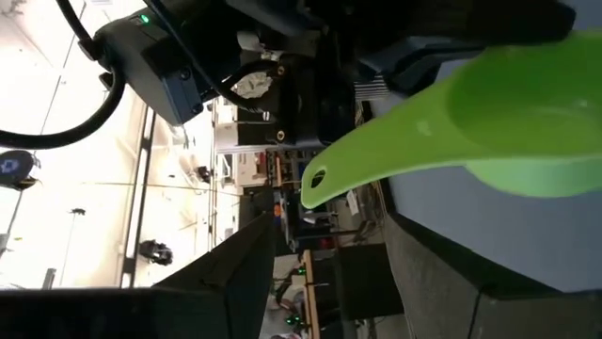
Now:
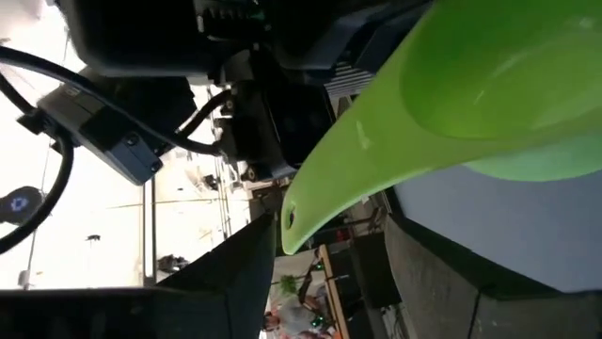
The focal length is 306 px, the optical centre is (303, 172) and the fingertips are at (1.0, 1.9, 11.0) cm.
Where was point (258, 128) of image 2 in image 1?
[298, 99]
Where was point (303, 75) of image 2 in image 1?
[354, 70]
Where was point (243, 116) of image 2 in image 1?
[291, 83]
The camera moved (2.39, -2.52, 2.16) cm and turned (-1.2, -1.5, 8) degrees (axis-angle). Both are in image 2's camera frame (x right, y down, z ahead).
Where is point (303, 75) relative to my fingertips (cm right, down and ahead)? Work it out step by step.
Match in image 1: (354, 70)
Lens distortion: small
Corrected for the turn = (354, 70) rotated by (1.2, 1.5, -8) degrees = (347, 56)
Shift in x = 347 - 303 = 44 px
Pixels from centre = 347 - 303 = 44 px
Depth = (focal length * move right - pixels from centre * move ahead) / shift = (306 * 2.39 - 44 * 2.16) / 44 = (731.34 - 95.04) / 44 = 636.3 / 44 = 14.5 cm
Right of the camera = (x - centre x) * depth / focal length = (303 - 303) * 14.5 / 306 = 0.0 cm
Down from the camera = (y - centre y) * depth / focal length = (75 - 172) * 14.5 / 306 = -4.6 cm
Offset = (right, down, depth) - fingertips = (0.0, -4.6, 14.5) - (1.0, 1.9, 11.0) = (-1.0, -6.5, 3.5) cm
Would the fingertips close on that exact spot? no
